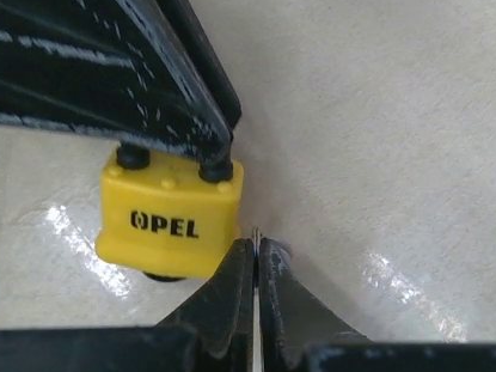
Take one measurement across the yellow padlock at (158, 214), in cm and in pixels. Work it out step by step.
Physical size ≈ 4.3 cm
Endpoints: (102, 210), (236, 220)
Size in the image = √((236 - 102)² + (220 - 210)²) = 134 px
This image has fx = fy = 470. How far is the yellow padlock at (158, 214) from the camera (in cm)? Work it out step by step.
Depth = focal length × physical size / size in the image = 470 × 4.3 / 134 = 15.1 cm
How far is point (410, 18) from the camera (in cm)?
17.8
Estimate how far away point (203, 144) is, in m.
0.13
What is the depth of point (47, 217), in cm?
19.2
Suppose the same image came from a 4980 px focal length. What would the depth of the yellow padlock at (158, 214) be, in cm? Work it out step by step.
Depth = focal length × physical size / size in the image = 4980 × 4.3 / 134 = 159.8 cm
